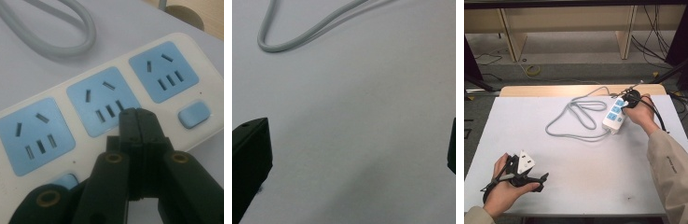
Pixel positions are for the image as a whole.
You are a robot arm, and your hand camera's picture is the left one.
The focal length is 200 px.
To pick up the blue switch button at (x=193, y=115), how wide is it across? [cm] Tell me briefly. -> The physical width of the blue switch button at (x=193, y=115) comes out to 1.2 centimeters.
